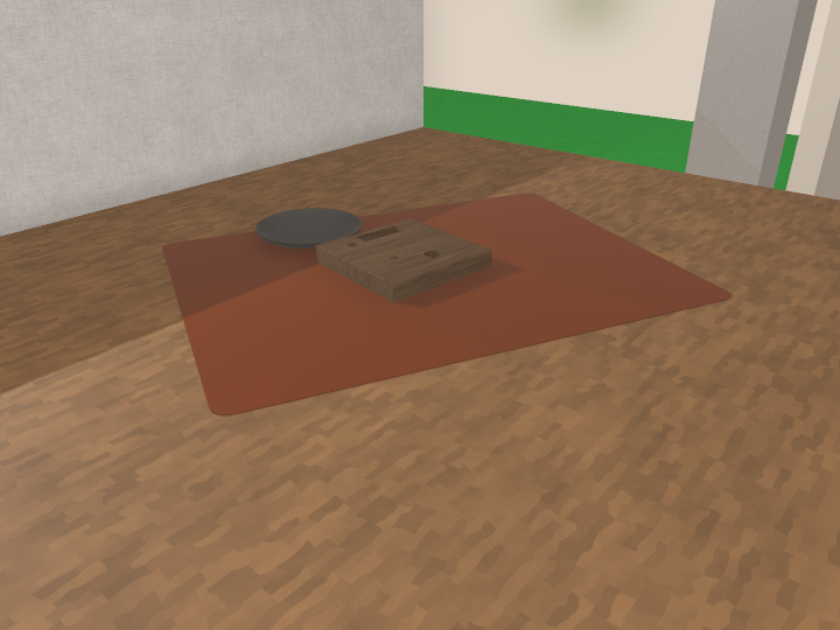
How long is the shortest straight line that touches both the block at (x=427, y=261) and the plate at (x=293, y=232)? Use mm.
14
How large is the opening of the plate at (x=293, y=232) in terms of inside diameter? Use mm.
141
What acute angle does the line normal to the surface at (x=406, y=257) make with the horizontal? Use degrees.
90
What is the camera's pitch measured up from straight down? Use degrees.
63
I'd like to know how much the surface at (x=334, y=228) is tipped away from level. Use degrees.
1
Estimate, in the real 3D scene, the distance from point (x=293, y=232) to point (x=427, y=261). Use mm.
241
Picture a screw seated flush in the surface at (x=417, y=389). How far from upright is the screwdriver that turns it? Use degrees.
0
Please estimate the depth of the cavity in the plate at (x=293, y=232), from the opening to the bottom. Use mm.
13
